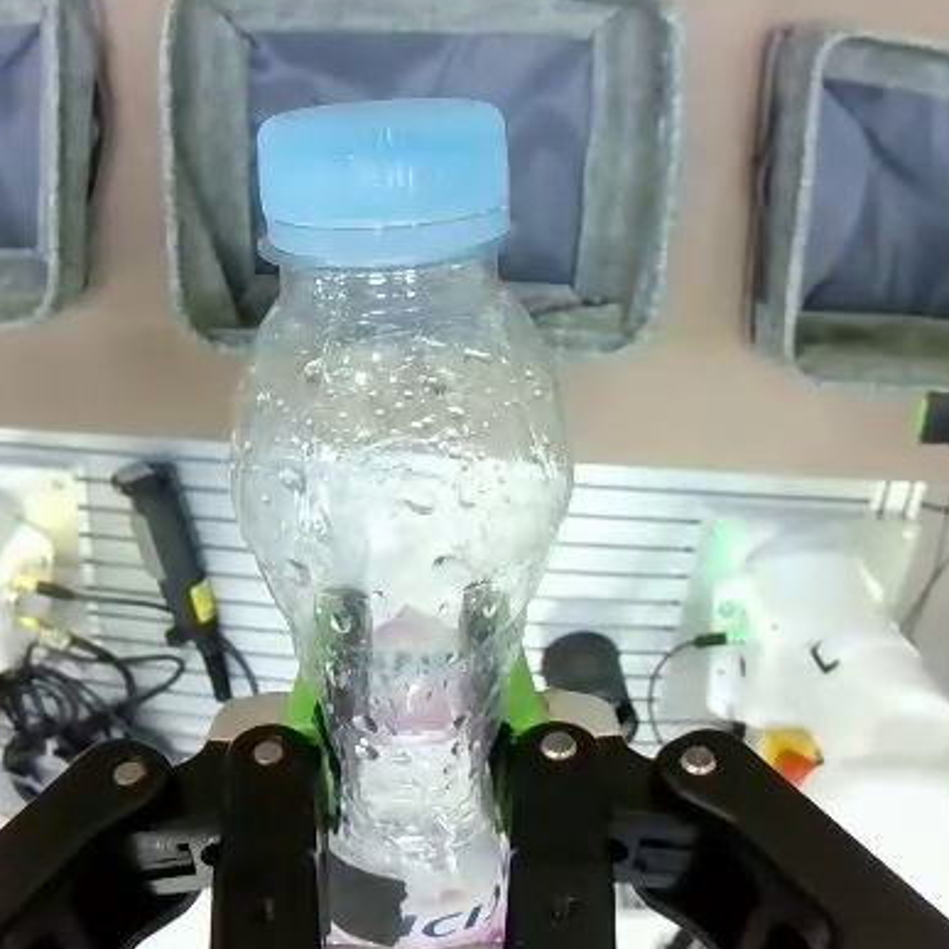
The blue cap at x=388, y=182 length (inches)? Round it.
Roughly 1 in at its longest.
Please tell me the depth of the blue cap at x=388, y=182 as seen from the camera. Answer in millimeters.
That's 95 mm.
